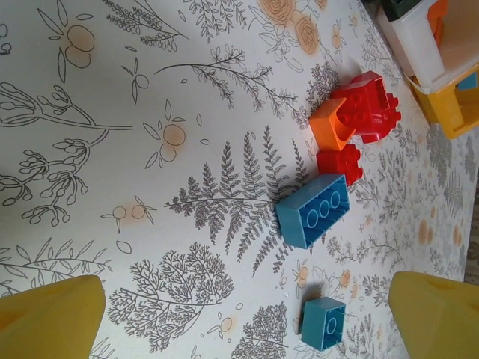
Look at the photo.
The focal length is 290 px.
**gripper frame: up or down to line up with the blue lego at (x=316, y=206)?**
down

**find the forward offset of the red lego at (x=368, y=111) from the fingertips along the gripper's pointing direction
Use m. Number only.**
0.168

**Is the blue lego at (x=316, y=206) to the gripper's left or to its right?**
right

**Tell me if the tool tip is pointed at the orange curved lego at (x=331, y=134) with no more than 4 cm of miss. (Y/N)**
N

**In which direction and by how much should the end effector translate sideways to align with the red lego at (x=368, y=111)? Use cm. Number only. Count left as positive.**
-10.1

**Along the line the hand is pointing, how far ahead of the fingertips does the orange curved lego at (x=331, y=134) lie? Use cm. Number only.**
14.9

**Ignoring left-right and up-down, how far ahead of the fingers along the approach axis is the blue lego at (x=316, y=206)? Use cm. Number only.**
11.0

